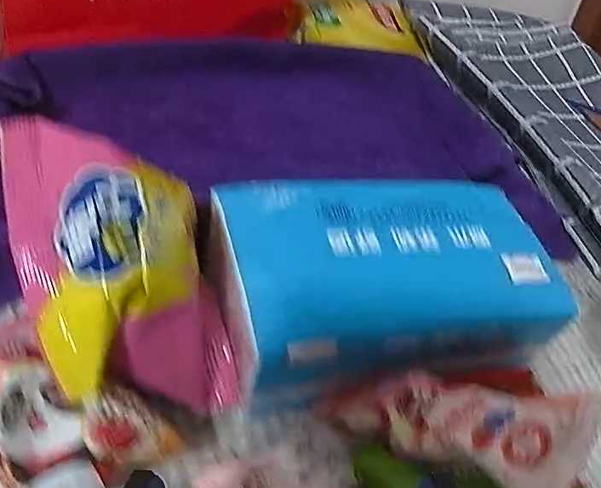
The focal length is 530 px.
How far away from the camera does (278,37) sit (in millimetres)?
409

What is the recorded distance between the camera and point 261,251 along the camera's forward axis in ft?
0.65

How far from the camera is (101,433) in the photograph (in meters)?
0.15

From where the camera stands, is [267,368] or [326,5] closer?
[267,368]

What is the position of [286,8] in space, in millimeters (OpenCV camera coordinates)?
(-10, -191, 392)

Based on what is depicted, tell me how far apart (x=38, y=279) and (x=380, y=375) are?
0.439 ft

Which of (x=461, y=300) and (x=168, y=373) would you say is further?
(x=461, y=300)

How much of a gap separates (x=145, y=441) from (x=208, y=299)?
6.0 centimetres

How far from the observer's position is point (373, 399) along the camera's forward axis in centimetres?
19.0

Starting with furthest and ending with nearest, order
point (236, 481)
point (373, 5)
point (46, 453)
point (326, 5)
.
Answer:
point (373, 5) → point (326, 5) → point (236, 481) → point (46, 453)

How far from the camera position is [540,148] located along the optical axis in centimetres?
35.6

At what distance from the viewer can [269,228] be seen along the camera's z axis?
8.10 inches

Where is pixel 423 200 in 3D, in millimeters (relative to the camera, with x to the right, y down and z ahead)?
(56, -21, 238)

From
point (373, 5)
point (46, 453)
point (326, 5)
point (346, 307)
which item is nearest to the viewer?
point (46, 453)

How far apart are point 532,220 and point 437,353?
151 millimetres

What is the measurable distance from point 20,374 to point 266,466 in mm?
92

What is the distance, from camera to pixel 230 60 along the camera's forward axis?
0.39m

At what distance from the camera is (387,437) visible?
6.93 inches

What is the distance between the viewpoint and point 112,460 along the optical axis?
15.3cm

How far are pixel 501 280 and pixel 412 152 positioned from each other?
0.18 meters

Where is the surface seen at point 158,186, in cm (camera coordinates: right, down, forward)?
(-4.7, -2.0, 17.1)

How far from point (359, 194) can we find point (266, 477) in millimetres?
126
